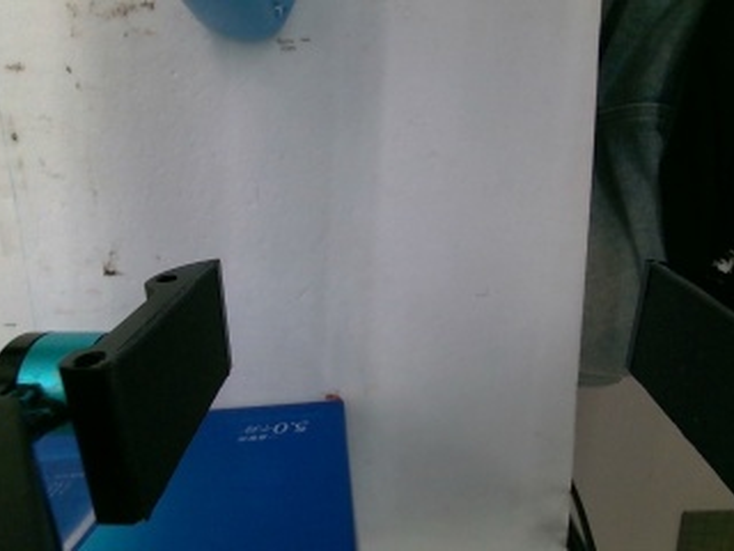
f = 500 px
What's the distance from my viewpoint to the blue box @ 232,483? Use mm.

Close to 211 mm.

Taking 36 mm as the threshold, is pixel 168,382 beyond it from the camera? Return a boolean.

True

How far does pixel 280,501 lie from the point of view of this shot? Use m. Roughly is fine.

Its depth is about 0.20 m.

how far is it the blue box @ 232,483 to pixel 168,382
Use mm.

Just about 153 mm.

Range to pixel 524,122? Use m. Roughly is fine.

Around 0.26 m.

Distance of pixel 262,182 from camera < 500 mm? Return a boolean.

True

